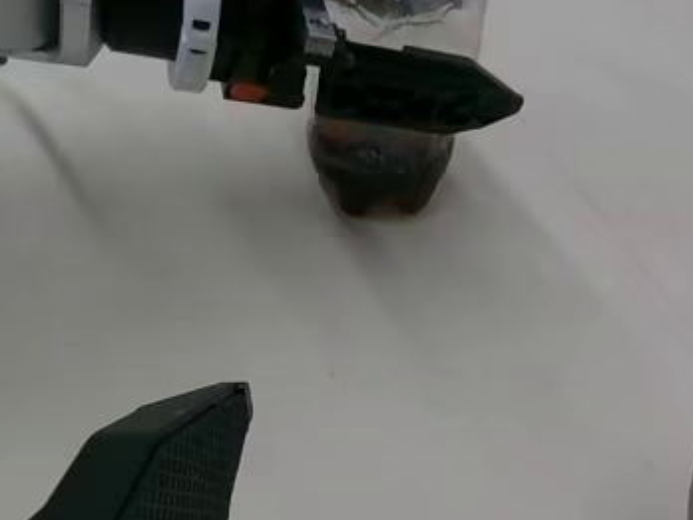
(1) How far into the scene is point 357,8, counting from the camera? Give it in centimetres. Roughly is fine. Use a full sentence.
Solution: Point 357,8 sits 28 centimetres from the camera.
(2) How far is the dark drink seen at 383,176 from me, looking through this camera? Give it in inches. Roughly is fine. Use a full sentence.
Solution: The z-distance from the camera to the dark drink seen at 383,176 is 13 inches.
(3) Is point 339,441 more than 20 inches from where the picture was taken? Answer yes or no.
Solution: no
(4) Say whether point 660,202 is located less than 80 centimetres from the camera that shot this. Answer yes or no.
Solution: yes
